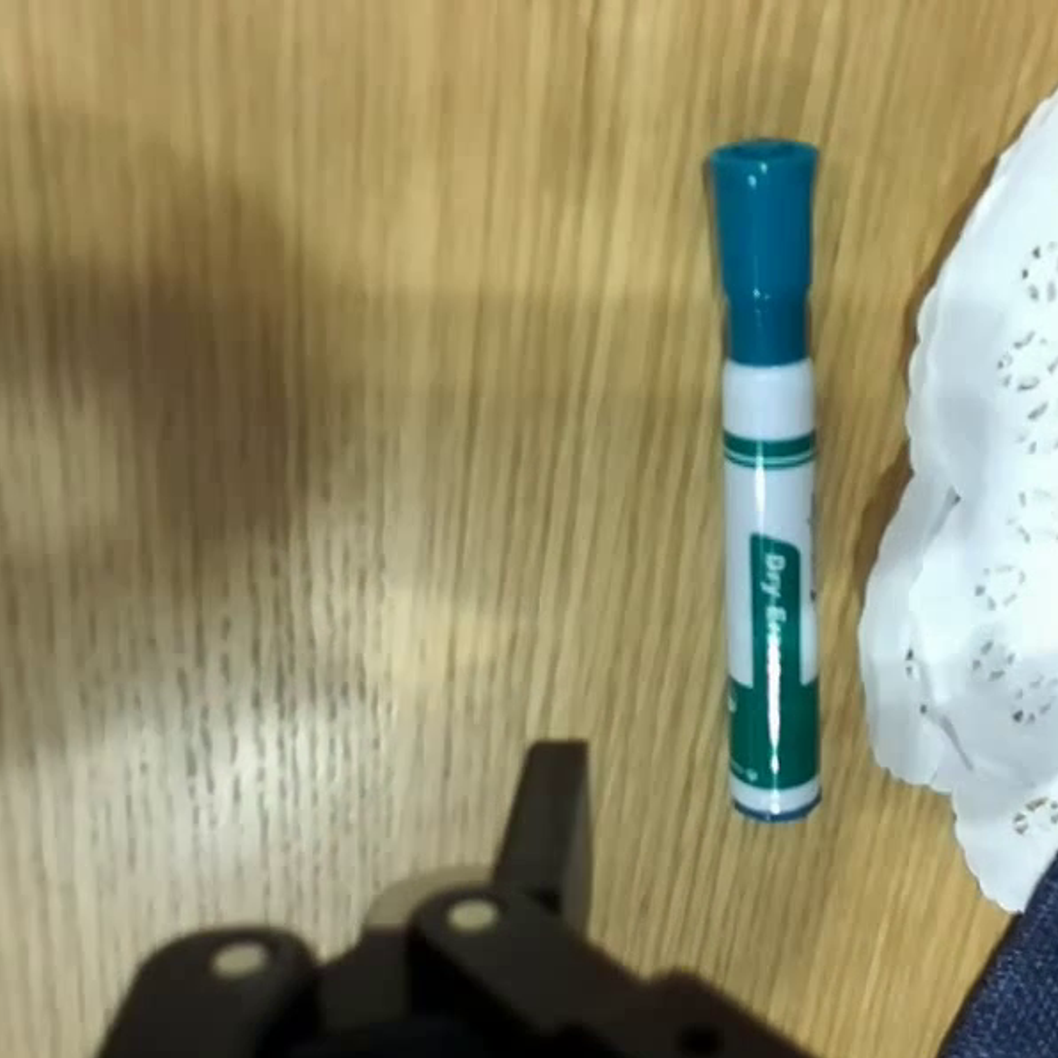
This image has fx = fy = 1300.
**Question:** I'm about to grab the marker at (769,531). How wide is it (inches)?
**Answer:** 0.6 in

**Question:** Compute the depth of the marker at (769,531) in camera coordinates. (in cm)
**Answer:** 23.1 cm

